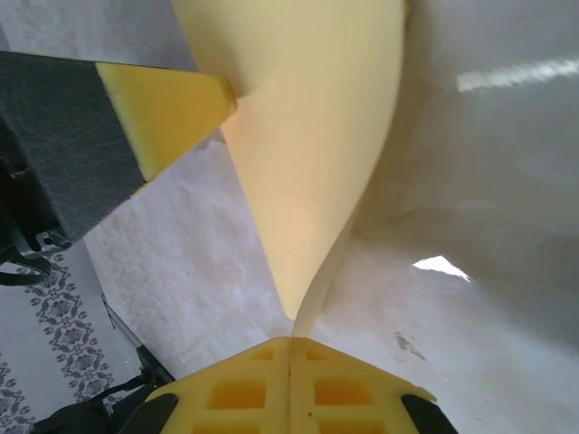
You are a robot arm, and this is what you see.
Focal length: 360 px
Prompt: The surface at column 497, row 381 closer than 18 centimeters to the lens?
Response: yes

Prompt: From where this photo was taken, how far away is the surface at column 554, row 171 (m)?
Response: 0.071

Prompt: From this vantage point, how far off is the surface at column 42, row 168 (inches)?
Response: 3.6

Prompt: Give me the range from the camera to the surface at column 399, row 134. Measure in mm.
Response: 94

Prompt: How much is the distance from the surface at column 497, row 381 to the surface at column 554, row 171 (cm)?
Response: 5.9

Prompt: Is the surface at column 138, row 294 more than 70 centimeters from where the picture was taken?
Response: no

